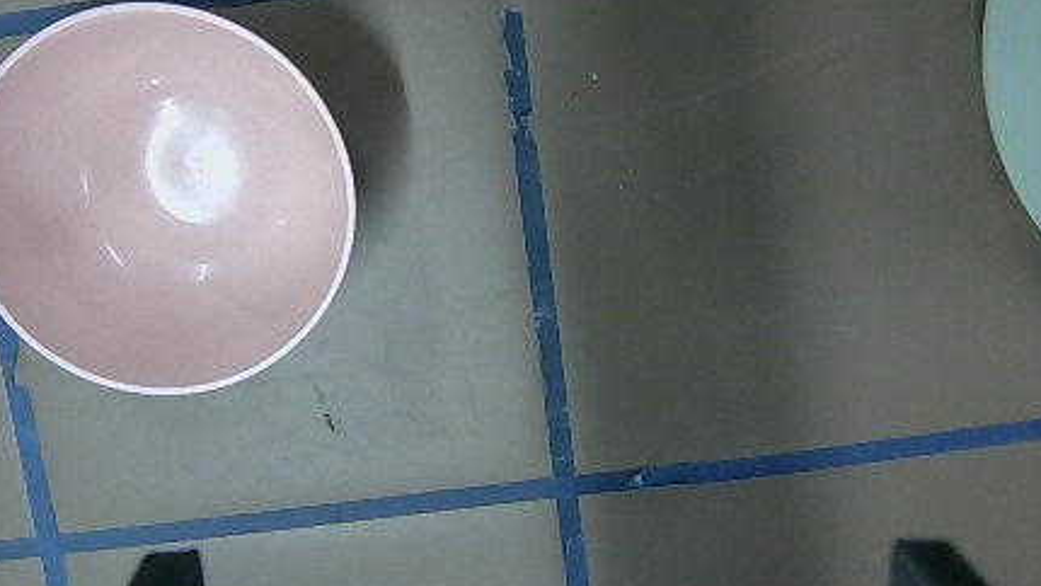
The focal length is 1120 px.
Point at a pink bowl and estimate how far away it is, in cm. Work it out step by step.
Location: (158, 180)
Opposite edges: (156, 3), (156, 393)
Size in the image = 393 - 3 = 390 px
Real size ~ 14.9 cm
Depth = focal length * real size / size in the image = 1120 * 14.9 / 390 = 42.8 cm
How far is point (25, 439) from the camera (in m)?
0.51
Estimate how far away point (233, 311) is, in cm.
46.4
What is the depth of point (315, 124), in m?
0.44
